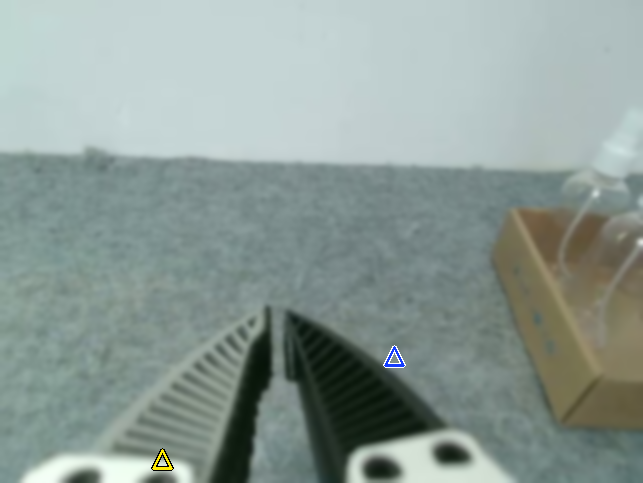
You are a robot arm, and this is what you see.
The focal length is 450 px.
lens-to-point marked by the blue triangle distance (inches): 13
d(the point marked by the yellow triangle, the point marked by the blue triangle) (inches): 10
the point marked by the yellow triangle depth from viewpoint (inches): 3
